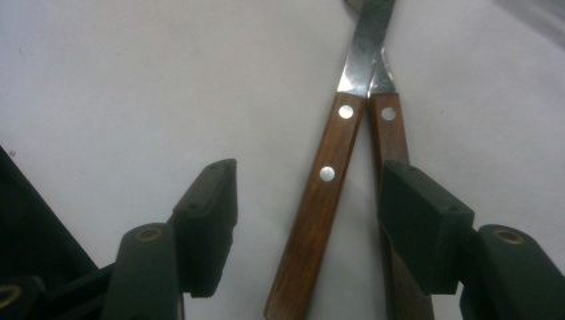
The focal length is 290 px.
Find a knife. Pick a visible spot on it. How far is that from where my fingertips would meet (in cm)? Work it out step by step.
Where the fingertips would meet: pixel (305, 177), depth ~ 11.2 cm
Knife: pixel (304, 250), depth ~ 11.3 cm
Ahead = object depth - fingertip depth = 11.3 - 11.2 = 0.1 cm
Right of the fingertips ~ 0.0 cm
Down from the fingertips ~ 2.8 cm
Total distance = sqrt(ahead**2 + right**2 + down**2) = sqrt(0.1**2 + 0.0**2 + 2.8**2) = 2.8 cm
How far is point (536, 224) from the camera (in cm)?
11.8
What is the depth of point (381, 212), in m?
0.09
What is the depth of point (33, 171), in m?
0.14
